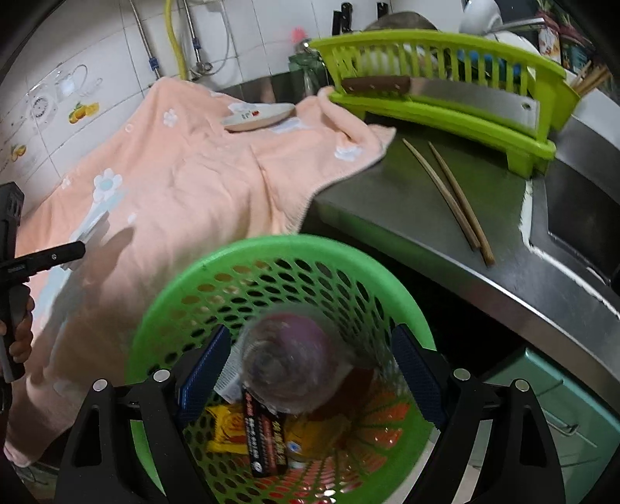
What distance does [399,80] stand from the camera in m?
0.24

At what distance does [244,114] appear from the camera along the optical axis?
0.53m

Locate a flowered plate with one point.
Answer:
[259, 116]

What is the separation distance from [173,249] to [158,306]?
62 millimetres

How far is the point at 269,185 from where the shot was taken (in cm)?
26.2

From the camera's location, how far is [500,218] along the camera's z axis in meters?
0.17

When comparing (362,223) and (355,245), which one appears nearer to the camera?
(362,223)

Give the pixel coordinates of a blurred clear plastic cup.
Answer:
(291, 360)

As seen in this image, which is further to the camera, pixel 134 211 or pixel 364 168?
pixel 134 211

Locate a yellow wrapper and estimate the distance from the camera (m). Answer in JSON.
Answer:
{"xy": [229, 426], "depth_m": 0.198}

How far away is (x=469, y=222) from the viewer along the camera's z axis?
171mm

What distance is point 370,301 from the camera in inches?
8.25

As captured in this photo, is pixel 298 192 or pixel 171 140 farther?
pixel 171 140

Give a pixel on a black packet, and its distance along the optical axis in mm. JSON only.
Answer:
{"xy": [263, 438], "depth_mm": 198}

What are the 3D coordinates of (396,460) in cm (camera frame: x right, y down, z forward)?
(5.3, 11.8, 10.0)

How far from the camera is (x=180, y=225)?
0.772ft

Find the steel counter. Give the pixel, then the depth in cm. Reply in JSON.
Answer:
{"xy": [387, 216], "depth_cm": 19.6}

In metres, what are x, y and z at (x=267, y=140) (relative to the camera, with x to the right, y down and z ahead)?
(-0.074, -0.220, 0.379)

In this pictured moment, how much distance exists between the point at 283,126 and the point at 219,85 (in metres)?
0.38

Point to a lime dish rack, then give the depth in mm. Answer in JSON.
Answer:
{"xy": [445, 108], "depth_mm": 232}

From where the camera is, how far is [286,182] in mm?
253

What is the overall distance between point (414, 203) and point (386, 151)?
0.412ft

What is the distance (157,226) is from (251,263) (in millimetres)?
128
